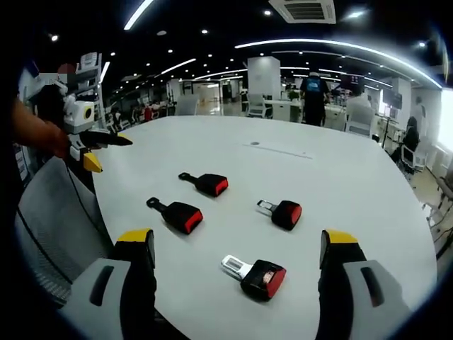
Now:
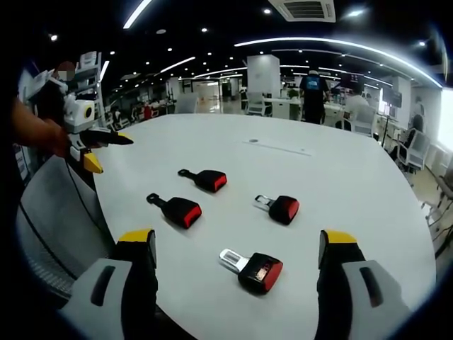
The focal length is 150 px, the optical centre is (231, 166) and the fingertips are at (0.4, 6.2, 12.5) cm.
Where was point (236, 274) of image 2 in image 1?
[238, 281]
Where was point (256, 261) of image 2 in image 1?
[259, 268]
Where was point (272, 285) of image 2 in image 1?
[275, 291]
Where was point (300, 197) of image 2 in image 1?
[302, 201]
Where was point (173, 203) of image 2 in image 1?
[174, 208]
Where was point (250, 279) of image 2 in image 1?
[253, 286]
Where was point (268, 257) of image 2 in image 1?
[271, 264]
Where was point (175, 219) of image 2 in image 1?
[176, 225]
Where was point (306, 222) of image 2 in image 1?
[308, 227]
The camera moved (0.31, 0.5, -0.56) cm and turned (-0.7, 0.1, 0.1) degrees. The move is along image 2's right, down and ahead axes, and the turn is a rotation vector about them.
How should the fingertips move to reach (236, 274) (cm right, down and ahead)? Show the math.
Match in image 1: (238, 281)
Lens distortion: too large to triangulate
Depth by eye ≈ 17.3 cm
Right of the camera ≈ 0.7 cm
Down from the camera ≈ 15.5 cm
From the fingertips = (right, down, depth) - fingertips = (0.7, 15.5, 17.3) - (0.4, 6.2, 12.5) = (0.3, 9.3, 4.8) cm
Is that point where the fingertips would close? no
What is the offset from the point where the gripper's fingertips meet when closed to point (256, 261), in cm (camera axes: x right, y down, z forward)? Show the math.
Match in image 1: (259, 268)
Lens distortion: too large to triangulate
Depth by eye ≈ 16.0 cm
Right of the camera ≈ 3.2 cm
Down from the camera ≈ 12.1 cm
From the fingertips = (right, down, depth) - fingertips = (3.2, 12.1, 16.0) - (0.4, 6.2, 12.5) = (2.8, 5.9, 3.5) cm
Is that point where the fingertips would close? no
